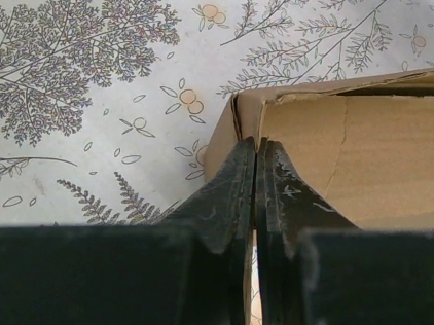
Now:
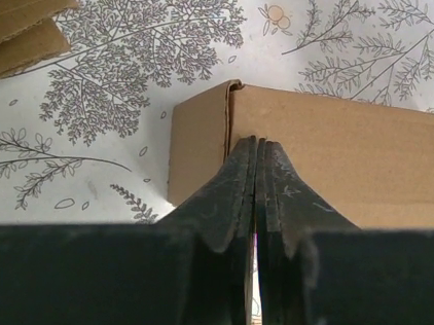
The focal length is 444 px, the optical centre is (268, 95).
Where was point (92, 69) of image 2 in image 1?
[35, 79]
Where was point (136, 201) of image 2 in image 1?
[83, 193]
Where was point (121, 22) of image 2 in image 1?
[61, 36]
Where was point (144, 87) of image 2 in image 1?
[86, 89]
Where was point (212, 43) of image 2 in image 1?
[149, 44]
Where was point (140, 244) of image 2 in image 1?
on the gripper
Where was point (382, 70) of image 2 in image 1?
[329, 47]
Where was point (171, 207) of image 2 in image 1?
[119, 196]
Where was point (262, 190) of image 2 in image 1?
on the gripper
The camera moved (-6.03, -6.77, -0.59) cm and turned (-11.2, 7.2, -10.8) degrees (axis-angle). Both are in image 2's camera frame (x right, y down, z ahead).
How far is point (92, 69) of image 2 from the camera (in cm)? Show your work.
Match in image 1: (35, 79)
Lens distortion: small
With the camera's turn undone = (35, 79) rotated by (11.2, -7.2, 10.8) degrees = (-35, -69)
Disparity in y = -69 − 69 = -138 px
Pixels from centre = -69 − 95 = -164 px
Depth = (focal length × move down − pixels from centre × move ahead) / disparity = (444 × (-6.77) − (-164) × (-0.59)) / (-138) = (-3005.88 − 96.76) / (-138) = -3102.64 / (-138) = 22.5 cm
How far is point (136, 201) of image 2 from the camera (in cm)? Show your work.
Match in image 1: (83, 193)
Lens distortion: small
With the camera's turn undone = (83, 193) rotated by (11.2, -7.2, 10.8) degrees = (10, 65)
Disparity in y = 65 − 201 = -136 px
Pixels from centre = 65 − 95 = -30 px
Depth = (focal length × move down − pixels from centre × move ahead) / disparity = (444 × (-6.77) − (-30) × (-0.59)) / (-136) = (-3005.88 − 17.7) / (-136) = -3023.58 / (-136) = 22.2 cm
